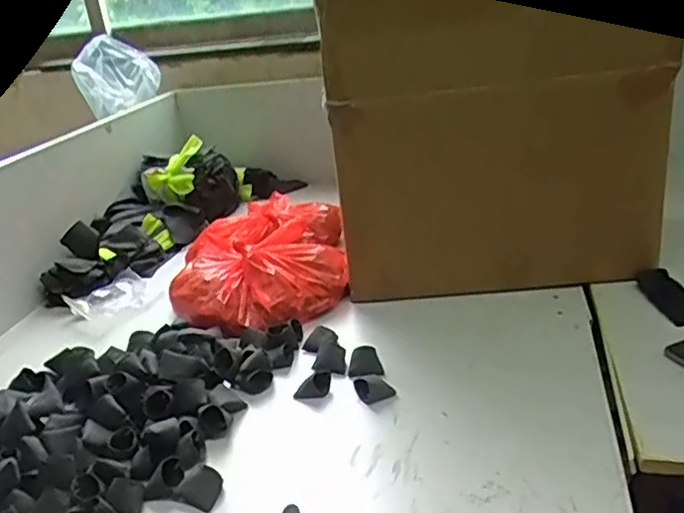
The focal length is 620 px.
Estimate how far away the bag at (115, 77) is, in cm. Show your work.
Opposite edges: (81, 95), (154, 62)
True size ≈ 17.7 cm
Apparent size = sqrt((154 - 81)^2 + (95 - 62)^2) = 80 px
Distance = focal length * true size / apparent size = 620 * 17.7 / 80 = 137.2 cm
